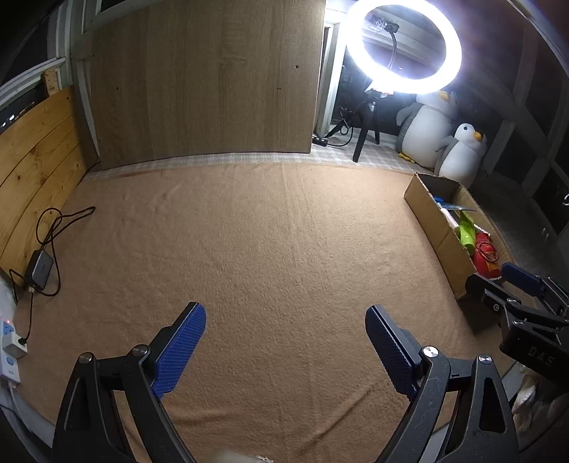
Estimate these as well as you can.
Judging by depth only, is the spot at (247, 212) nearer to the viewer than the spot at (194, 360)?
no
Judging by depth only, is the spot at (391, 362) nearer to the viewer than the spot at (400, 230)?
yes
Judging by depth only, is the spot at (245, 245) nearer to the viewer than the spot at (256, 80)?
yes
